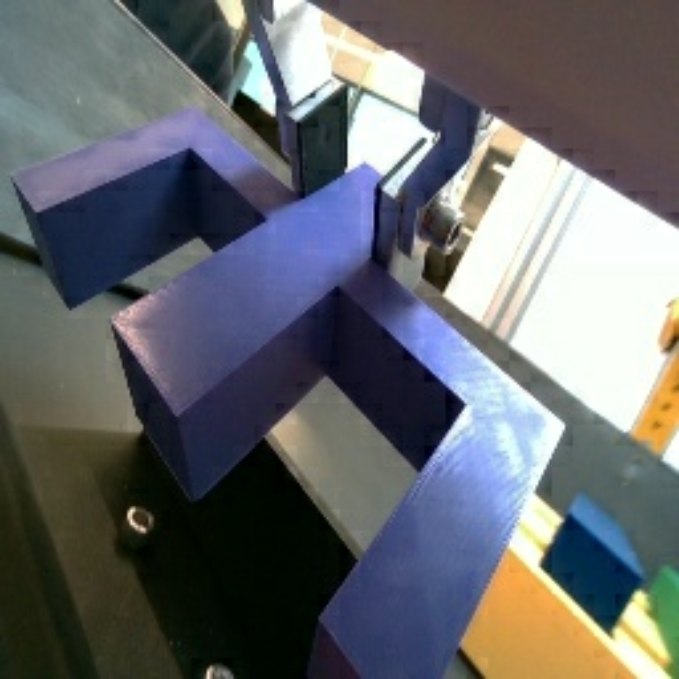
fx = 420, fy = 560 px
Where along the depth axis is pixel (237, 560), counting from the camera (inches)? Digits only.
5.7
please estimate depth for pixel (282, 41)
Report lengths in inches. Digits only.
4.7
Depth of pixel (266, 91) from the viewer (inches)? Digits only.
162.7
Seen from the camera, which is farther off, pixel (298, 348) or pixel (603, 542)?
pixel (603, 542)
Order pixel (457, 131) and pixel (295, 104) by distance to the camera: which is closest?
pixel (457, 131)
